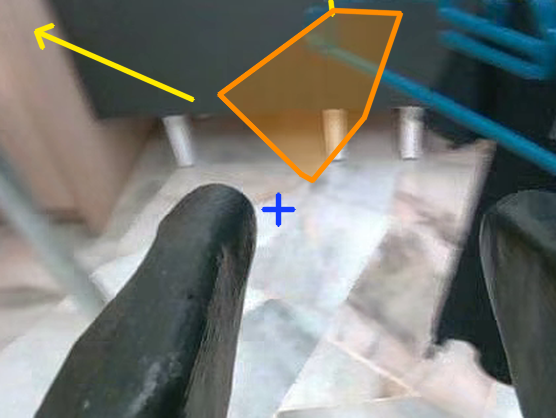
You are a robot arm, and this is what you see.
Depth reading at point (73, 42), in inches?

41.7

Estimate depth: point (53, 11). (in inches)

40.3

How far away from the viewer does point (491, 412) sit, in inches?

33.0

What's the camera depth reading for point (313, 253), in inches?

44.6

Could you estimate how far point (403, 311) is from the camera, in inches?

39.2

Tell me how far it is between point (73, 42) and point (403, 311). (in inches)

32.2

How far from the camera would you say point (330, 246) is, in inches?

44.8

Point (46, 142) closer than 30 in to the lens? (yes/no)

No

